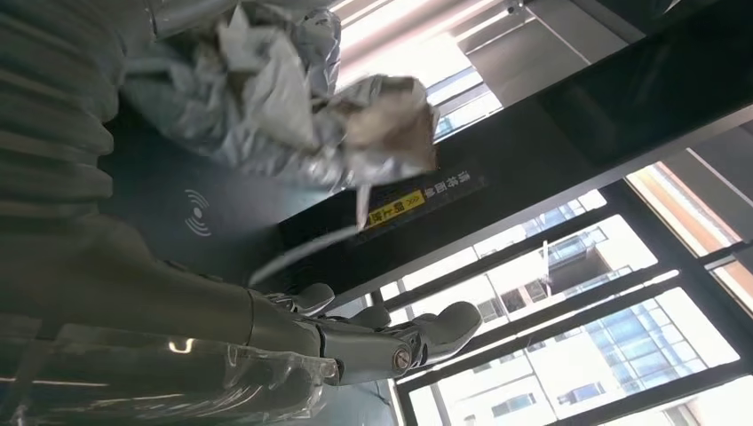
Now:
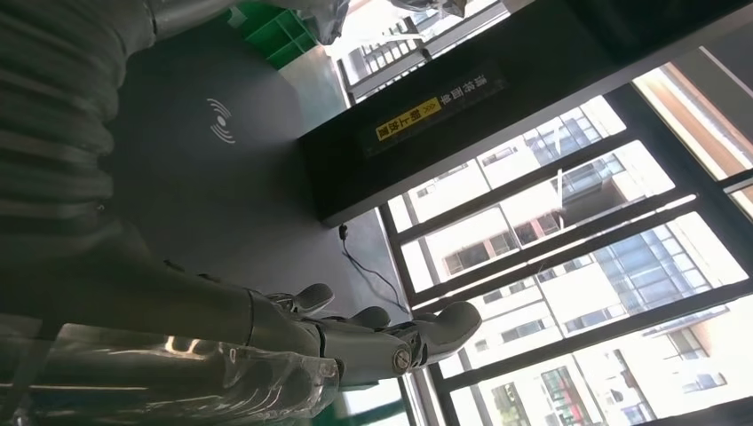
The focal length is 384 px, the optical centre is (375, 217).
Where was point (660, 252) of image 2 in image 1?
[648, 323]
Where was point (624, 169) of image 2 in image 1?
[607, 238]
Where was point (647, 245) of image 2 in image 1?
[635, 315]
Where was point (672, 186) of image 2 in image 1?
[655, 261]
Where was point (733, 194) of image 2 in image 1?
[715, 271]
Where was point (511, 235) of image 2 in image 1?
[499, 303]
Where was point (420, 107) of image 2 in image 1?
[403, 200]
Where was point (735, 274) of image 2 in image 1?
[727, 355]
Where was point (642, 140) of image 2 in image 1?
[623, 215]
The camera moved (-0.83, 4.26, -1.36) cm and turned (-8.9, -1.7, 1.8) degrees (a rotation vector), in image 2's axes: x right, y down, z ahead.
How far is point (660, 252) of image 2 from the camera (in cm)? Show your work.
Match in image 1: (648, 323)
Lens distortion: small
Corrected for the turn = (648, 323) rotated by (8.9, 1.7, -1.8) degrees = (660, 254)
Disparity in y = 254 − 252 = 2 px, too small to triangulate
Estimated depth ≈ 255.4 cm
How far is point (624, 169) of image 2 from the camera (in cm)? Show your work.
Match in image 1: (607, 238)
Lens distortion: small
Corrected for the turn = (607, 238) rotated by (8.9, 1.7, -1.8) degrees = (624, 170)
Disparity in y = 170 − 169 = 1 px, too small to triangulate
Estimated depth ≈ 282.7 cm
